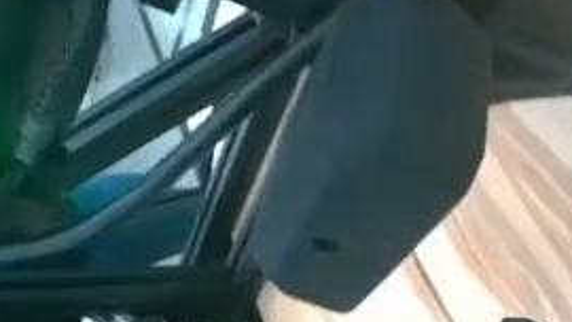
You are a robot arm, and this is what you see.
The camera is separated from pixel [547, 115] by 9.5 in.
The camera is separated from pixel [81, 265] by 15.2 in.
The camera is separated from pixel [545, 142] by 9.5 in.
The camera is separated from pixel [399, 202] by 4.7 in.
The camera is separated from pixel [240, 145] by 16.2 in.
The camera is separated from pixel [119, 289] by 15.4 in.
